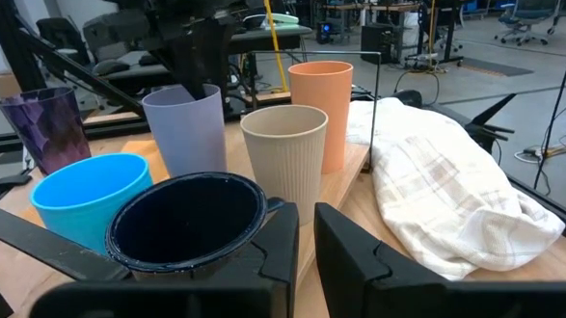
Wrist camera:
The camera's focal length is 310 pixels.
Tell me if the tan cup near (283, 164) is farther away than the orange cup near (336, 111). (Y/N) N
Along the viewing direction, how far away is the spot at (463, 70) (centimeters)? Its depth is about 394.8 cm.
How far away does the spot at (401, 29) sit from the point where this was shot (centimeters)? Close to 392.0 cm.
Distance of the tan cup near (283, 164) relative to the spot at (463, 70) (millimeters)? Just about 4476 mm.
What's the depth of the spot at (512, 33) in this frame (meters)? About 4.746 m from the camera.
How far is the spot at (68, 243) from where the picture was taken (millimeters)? Somewhere near 112 mm.
